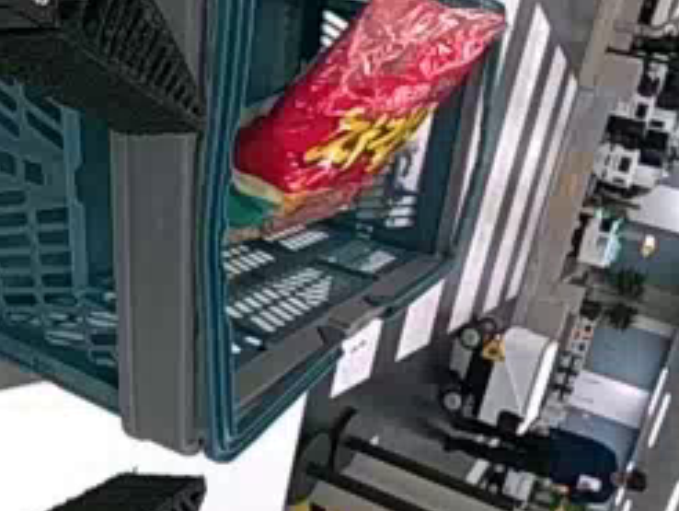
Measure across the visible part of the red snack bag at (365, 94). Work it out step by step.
Actual size ≈ 16.9 cm
Opposite edges: (239, 224), (449, 9)
Size in pixels = √((449 − 239)² + (224 − 9)²) = 301 px
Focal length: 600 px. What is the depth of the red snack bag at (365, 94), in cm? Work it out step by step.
Depth = focal length × actual size ÷ size in pixels = 600 × 16.9 ÷ 301 = 33.7 cm
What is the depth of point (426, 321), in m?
3.700
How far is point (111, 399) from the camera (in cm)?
24.7
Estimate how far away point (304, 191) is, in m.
0.352
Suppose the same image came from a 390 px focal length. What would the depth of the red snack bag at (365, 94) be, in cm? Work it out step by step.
Depth = focal length × actual size ÷ size in pixels = 390 × 16.9 ÷ 301 = 21.9 cm
